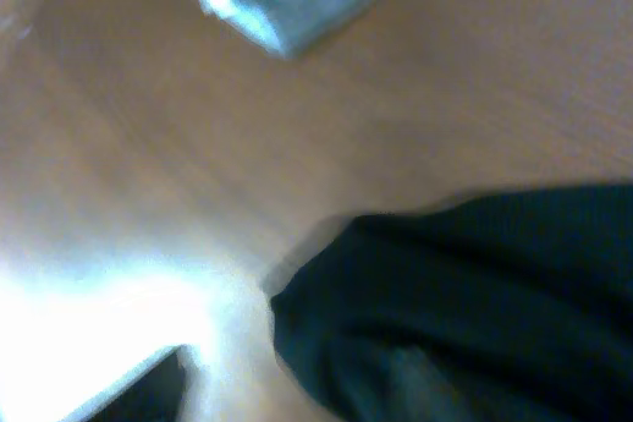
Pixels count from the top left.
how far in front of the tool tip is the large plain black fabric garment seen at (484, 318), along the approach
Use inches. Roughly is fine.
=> 4 inches.
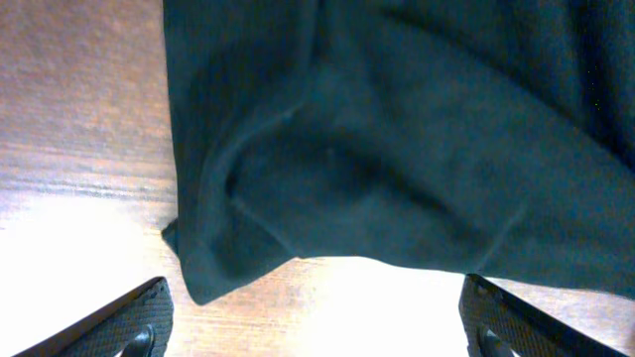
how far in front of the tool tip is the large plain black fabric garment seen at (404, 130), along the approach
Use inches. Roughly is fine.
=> 3 inches.
